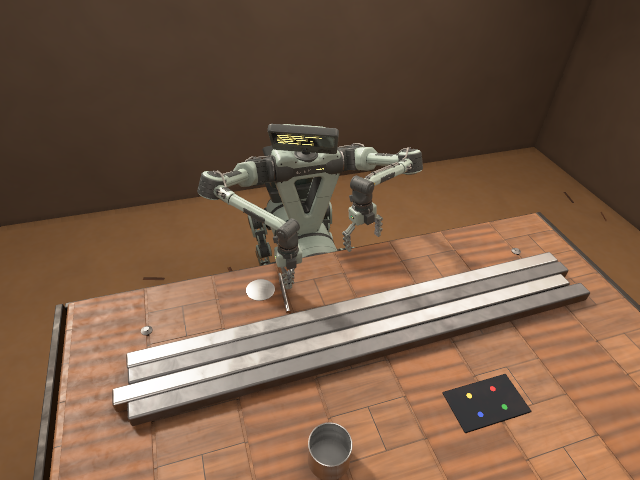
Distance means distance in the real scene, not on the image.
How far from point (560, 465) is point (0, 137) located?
3110mm

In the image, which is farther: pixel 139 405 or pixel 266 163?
pixel 266 163

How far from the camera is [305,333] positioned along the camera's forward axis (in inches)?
57.09

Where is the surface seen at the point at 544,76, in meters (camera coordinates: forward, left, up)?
(3.613, -1.752, 1.276)

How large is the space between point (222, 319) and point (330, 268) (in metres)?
0.439

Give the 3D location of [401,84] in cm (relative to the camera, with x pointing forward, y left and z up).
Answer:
(326.5, -57.5, 109.7)

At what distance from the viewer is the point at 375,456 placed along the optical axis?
3.983 feet

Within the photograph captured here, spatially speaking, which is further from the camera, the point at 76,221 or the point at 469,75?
the point at 469,75

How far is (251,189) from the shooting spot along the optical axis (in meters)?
3.445

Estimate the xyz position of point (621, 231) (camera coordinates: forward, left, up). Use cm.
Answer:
(324.5, -211.3, 6.0)

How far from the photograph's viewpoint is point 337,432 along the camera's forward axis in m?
1.209

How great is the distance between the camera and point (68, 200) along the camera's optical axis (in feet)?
10.032

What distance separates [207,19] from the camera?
8.556ft

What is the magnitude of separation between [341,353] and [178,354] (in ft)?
1.597

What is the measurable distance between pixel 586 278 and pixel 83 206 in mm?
2963

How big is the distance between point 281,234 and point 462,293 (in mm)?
671

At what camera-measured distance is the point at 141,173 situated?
10.150 ft

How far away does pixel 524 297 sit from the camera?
5.260 ft

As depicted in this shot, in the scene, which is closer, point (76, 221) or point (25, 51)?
point (25, 51)

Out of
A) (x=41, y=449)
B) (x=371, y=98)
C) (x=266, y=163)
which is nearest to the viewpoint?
(x=41, y=449)

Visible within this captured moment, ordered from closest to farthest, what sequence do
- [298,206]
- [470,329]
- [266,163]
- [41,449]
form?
[41,449] → [470,329] → [266,163] → [298,206]

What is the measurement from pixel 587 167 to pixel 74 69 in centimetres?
360.1

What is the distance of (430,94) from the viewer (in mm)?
3395
